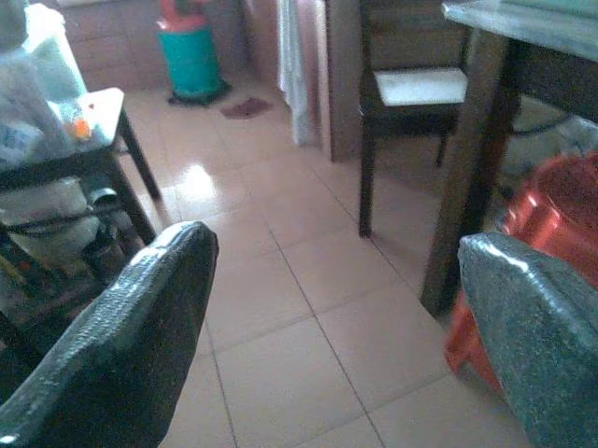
(1) Estimate, in the real 3D scene, the distance from the spot at pixel (337, 56) to the spot at pixel (555, 383).
Solution: 132.2 centimetres
(2) Distance of the spot at pixel (337, 56) from the lens?
Solution: 125.6 centimetres
(3) I need to know which of the spot at pixel (555, 383) and the spot at pixel (61, 189) is farther from the camera.
Solution: the spot at pixel (61, 189)
(4) Measure how far the spot at pixel (354, 216) and the spot at pixel (61, 189) are from each other.
Solution: 87.4 centimetres
(5) Between the spot at pixel (130, 216) and the spot at pixel (354, 216), what's closest to the camera?
Solution: the spot at pixel (130, 216)
(6) Tell me the distance from the viewpoint to the spot at pixel (91, 111).
Solution: 107.5 centimetres
